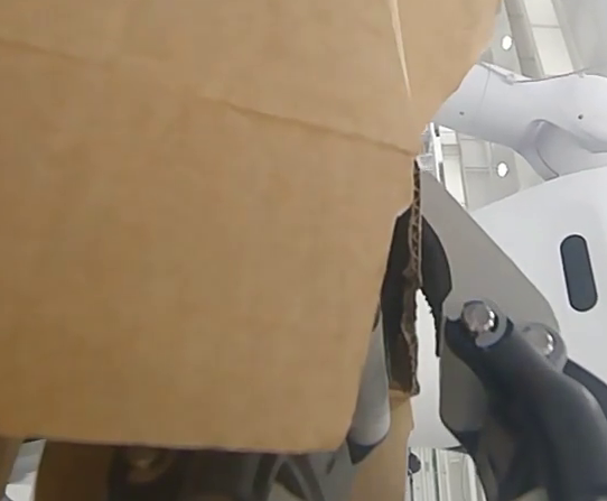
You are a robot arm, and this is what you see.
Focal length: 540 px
distance from camera to the surface at (469,311):
9 centimetres
the surface at (333,406) depth value:
6 centimetres
the surface at (143,429)-the surface at (495,128) closer to camera:
The surface at (143,429)
depth to the surface at (606,111):
52 centimetres
the surface at (352,334) distance to camera:
6 centimetres
camera range to the surface at (486,369):
8 centimetres
